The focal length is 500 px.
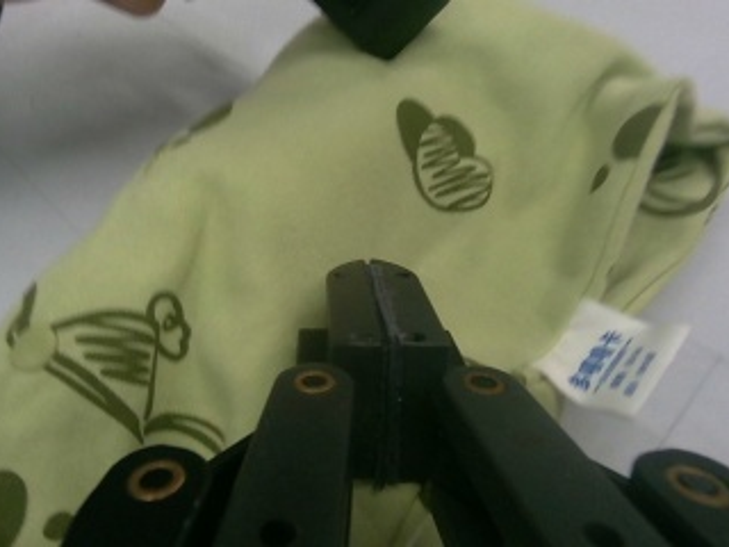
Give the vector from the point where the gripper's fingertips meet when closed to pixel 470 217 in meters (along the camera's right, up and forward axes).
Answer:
(0.023, 0.018, -0.007)

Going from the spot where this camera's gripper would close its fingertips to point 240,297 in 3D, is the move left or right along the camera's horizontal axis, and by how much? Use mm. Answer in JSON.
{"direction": "left", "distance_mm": 23}

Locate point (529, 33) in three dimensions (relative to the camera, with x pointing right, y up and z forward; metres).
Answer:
(0.043, 0.063, 0.134)

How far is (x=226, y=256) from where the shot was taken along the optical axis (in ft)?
0.305

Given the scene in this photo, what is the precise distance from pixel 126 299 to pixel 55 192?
0.105m

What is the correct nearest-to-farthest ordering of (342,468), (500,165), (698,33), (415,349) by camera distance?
(342,468), (415,349), (500,165), (698,33)

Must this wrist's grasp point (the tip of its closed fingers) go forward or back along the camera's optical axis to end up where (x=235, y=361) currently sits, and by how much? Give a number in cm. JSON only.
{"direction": "back", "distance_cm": 2.4}

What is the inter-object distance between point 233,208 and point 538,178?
0.067 meters

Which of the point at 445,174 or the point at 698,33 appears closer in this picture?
the point at 445,174

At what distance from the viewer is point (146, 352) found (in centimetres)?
9.0

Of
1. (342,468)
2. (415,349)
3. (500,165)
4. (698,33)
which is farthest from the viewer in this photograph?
(698,33)

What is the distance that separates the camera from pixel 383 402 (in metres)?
0.076

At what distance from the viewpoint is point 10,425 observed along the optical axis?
0.089 m

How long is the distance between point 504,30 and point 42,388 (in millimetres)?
140

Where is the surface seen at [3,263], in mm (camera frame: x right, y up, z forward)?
(-127, 4, 163)

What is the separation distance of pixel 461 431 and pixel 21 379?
85mm

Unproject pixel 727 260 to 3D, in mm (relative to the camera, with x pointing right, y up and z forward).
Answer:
(102, 4, 147)

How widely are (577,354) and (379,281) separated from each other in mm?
37

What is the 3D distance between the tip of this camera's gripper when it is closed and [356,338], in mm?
37

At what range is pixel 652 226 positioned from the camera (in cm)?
11.2

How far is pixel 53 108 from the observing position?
0.647ft

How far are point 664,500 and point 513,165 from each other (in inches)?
3.36

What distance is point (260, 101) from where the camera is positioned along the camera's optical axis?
0.113 m

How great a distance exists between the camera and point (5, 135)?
0.192 metres

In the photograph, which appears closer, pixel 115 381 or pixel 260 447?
pixel 260 447

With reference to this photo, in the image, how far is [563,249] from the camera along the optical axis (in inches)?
3.96

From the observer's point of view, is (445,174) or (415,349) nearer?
(415,349)
